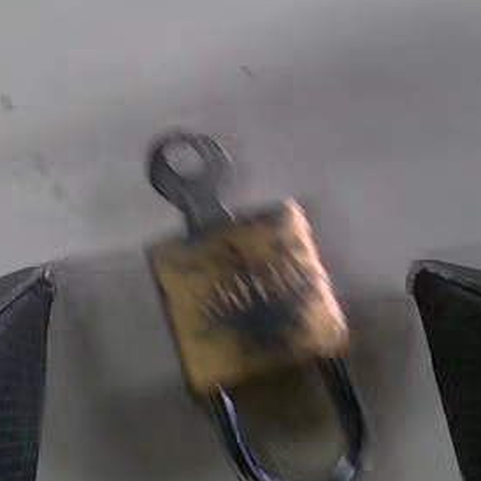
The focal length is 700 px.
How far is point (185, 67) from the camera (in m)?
0.110
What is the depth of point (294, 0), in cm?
11.2
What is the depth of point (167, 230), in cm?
10.4
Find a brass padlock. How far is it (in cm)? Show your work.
Position in the image: (253, 308)
Opposite edges: (176, 340), (332, 292)
Size in the image = √((332 - 176)² + (340 - 292)²) = 163 px
Actual size ≈ 2.2 cm
Distance = focal length × actual size / size in the image = 700 × 2.2 / 163 = 9.4 cm
